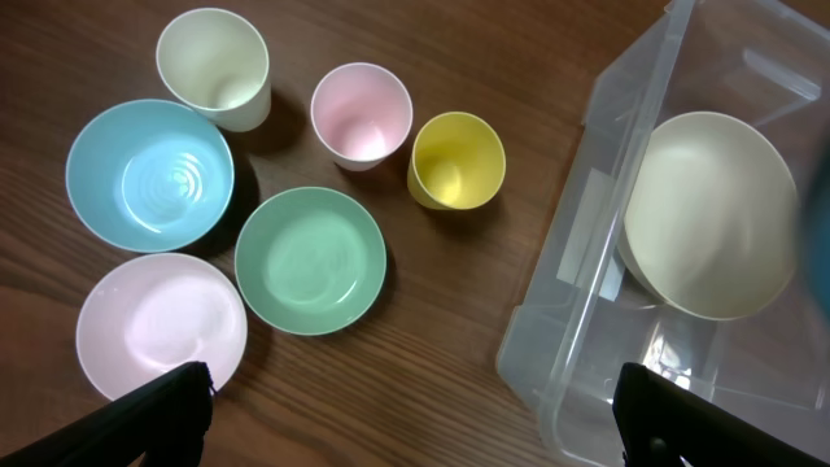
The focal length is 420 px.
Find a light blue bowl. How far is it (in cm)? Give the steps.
Pixel: (151, 161)
Opposite edges: (149, 100), (149, 252)
Size in the image = 252 - 100 = 152 px
Physical size: about 12.0 cm
Distance = focal length * physical size / size in the image = 420 * 12.0 / 152 = 33.2 cm
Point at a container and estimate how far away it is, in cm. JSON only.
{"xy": [730, 57], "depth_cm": 37.6}
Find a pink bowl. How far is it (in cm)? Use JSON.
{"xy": [162, 319], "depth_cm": 35.3}
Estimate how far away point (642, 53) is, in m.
0.35
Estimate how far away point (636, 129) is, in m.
0.30
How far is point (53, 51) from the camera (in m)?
0.36
